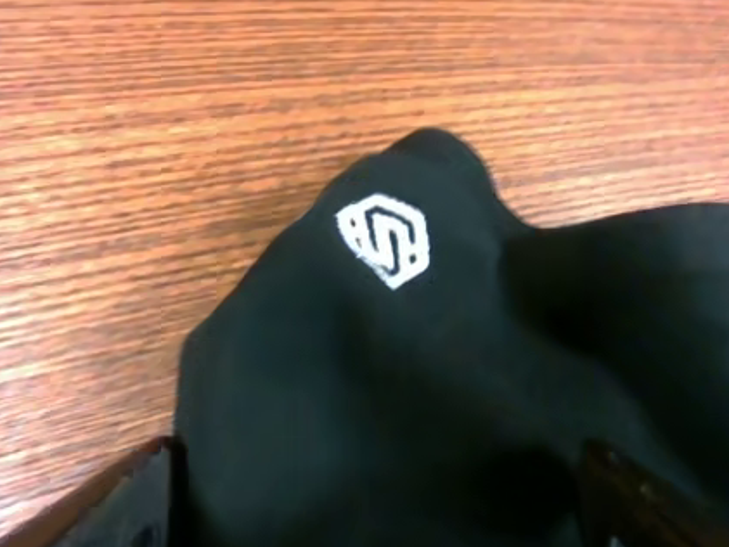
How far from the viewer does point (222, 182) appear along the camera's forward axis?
123 mm

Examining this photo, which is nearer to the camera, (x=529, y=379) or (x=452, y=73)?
(x=529, y=379)

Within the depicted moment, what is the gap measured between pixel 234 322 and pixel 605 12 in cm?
14.4

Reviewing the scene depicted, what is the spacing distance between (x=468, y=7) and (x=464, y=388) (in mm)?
104

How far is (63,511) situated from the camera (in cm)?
6.9

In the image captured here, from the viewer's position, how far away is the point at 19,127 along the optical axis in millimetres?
114

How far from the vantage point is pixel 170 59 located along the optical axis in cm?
12.5

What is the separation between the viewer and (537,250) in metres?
0.130

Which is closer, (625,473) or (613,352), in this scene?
(625,473)

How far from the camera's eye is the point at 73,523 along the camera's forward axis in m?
0.066

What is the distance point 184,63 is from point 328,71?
33 millimetres

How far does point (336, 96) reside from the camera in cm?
13.5

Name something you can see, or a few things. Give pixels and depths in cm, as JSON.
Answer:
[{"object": "white logo", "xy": [383, 241], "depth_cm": 11.8}]

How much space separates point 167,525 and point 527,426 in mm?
71

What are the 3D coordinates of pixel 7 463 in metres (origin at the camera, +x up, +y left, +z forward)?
(-0.034, 0.063, 0.101)

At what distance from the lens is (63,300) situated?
0.359ft

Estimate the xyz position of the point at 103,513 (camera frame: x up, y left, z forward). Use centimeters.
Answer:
(-3.0, 3.3, 7.1)

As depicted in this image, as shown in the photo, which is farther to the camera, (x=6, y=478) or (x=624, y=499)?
(x=6, y=478)
